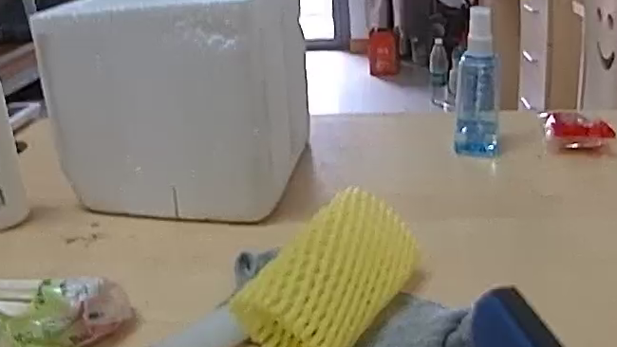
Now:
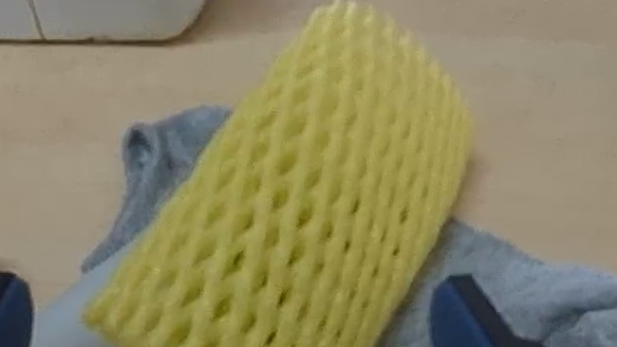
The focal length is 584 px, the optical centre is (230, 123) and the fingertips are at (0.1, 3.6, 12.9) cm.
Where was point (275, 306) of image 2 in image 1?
[310, 311]
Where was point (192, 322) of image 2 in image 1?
[274, 314]
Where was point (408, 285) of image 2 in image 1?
[374, 317]
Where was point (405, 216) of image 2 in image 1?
[374, 288]
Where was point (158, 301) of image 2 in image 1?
[261, 303]
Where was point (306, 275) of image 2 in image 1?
[324, 302]
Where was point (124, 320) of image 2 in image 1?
[246, 309]
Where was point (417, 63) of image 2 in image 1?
[393, 222]
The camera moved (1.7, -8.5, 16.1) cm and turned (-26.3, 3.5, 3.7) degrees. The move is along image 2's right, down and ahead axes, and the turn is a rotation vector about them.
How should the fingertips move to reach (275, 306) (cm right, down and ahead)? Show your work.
Match in image 1: (310, 311)
Lens distortion: small
Corrected for the turn = (310, 311) rotated by (26.3, -3.5, -3.7) degrees = (274, 32)
Disparity in y = 32 − 306 = -274 px
Pixels from centre = 32 − 123 = -91 px
Depth = (focal length × move down − pixels from centre × move ahead) ÷ disparity = (584 × (-8.5) − (-91) × 16.1) ÷ (-274) = (-4964 − (-1465.1)) ÷ (-274) = -3498.9 ÷ (-274) = 12.8 cm
Right of the camera = (x − centre x) × depth ÷ focal length = (275 − 230) × 12.8 ÷ 584 = 1.0 cm
Down from the camera = (y − centre y) × depth ÷ focal length = (306 − 123) × 12.8 ÷ 584 = 4.0 cm
Offset = (right, down, depth) − fingertips = (1.0, 4.0, 12.8) − (0.1, 3.6, 12.9) = (0.9, 0.4, -0.1) cm
Between the fingers? yes
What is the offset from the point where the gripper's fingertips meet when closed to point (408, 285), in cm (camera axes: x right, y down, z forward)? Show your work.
Match in image 1: (374, 317)
Lens distortion: significant, but it mostly cancels in the depth
Corrected for the turn = (374, 317) rotated by (26.3, -3.5, -3.7) degrees = (334, 33)
Disparity in y = 33 − 285 = -252 px
Pixels from centre = 33 − 123 = -90 px
Depth = (focal length × move down − pixels from centre × move ahead) ÷ disparity = (584 × (-8.5) − (-90) × 16.1) ÷ (-252) = (-4964 − (-1449)) ÷ (-252) = -3515 ÷ (-252) = 13.9 cm
Right of the camera ≈ 4.5 cm
Down from the camera ≈ 4.1 cm
Offset = (right, down, depth) − fingertips = (4.5, 4.1, 13.9) − (0.1, 3.6, 12.9) = (4.4, 0.5, 1.0) cm
Between the fingers? maybe
